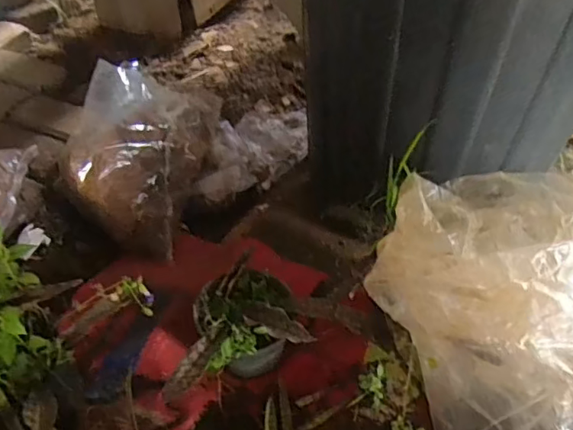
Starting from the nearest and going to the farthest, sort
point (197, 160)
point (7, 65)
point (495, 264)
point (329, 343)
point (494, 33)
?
point (495, 264)
point (494, 33)
point (329, 343)
point (197, 160)
point (7, 65)

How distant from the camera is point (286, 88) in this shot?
1.25m

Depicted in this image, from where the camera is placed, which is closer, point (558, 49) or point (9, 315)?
point (9, 315)

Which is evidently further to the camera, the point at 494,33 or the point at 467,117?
the point at 467,117

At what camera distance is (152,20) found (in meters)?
1.38

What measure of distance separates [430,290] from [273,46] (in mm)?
956

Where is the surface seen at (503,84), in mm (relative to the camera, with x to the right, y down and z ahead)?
(243, -146, 646)

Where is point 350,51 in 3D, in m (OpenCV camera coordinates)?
(0.078, -0.202, 0.697)

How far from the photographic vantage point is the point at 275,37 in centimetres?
141.6

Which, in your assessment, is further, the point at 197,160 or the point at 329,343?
the point at 197,160

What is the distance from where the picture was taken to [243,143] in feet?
3.50

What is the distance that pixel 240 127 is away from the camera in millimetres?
1138

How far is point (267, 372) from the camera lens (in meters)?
0.74

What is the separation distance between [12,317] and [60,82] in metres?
0.84

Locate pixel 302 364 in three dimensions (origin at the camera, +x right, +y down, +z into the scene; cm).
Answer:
(2.2, 21.1, 75.8)

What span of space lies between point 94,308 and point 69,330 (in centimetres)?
4.5

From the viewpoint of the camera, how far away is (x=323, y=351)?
2.541 ft

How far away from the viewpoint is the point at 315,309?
0.71 m

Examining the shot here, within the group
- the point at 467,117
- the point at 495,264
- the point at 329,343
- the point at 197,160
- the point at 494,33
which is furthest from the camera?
the point at 197,160

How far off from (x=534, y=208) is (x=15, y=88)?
110.4 cm

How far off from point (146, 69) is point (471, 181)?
84.4cm

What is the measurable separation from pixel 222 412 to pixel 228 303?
0.14 m

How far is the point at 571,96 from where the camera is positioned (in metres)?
0.69
